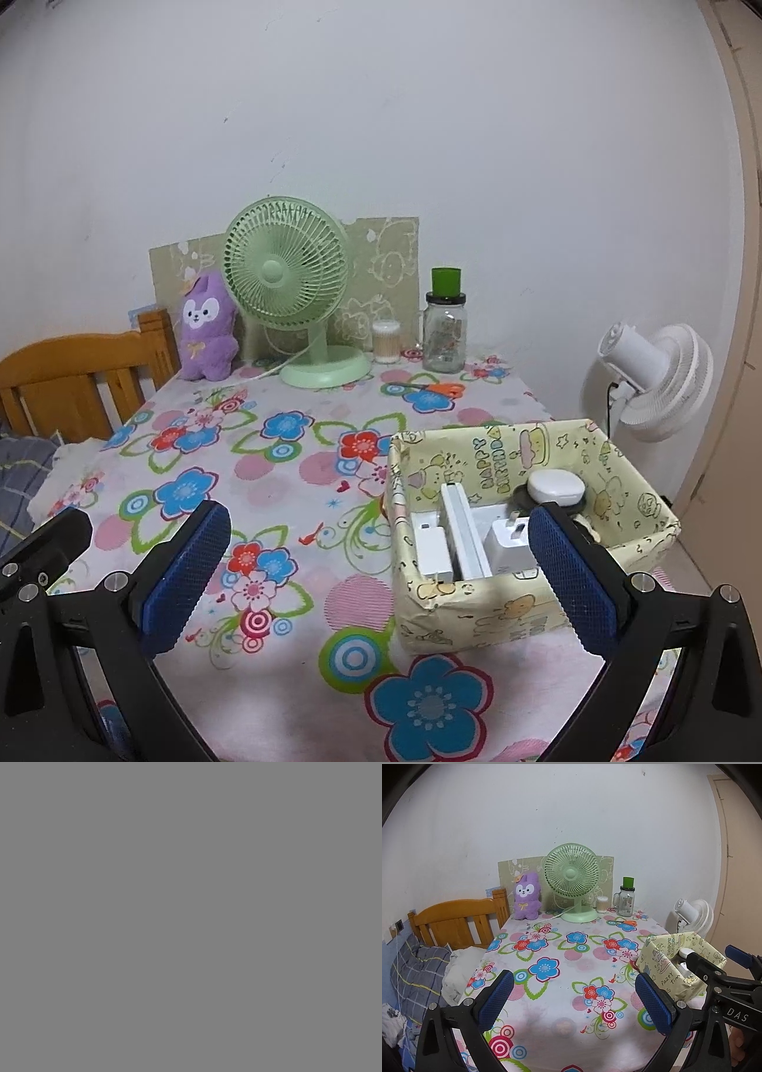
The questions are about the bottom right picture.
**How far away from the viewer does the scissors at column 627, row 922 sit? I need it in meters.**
0.616

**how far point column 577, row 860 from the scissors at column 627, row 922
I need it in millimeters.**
343

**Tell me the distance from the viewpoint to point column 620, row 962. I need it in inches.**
15.2

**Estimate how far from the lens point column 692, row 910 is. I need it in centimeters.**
65.2

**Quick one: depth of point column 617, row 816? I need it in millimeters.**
563

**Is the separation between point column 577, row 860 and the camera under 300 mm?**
no

